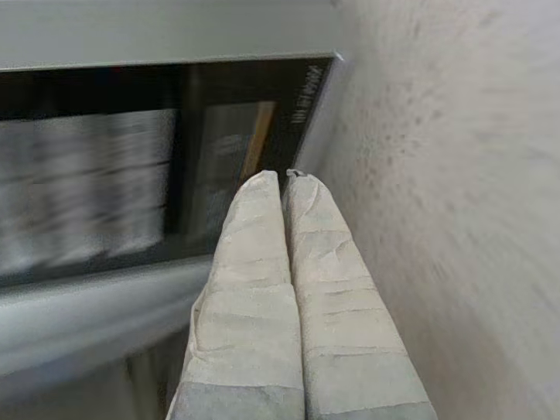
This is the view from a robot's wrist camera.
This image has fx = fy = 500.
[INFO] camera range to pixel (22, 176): 13.1 cm
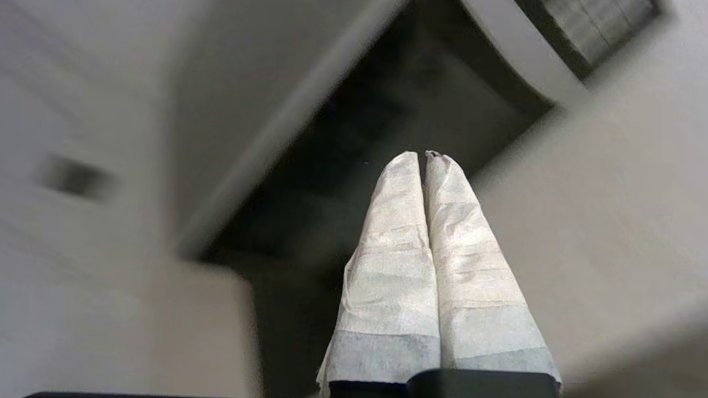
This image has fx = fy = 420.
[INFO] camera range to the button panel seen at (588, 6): 34.3 cm
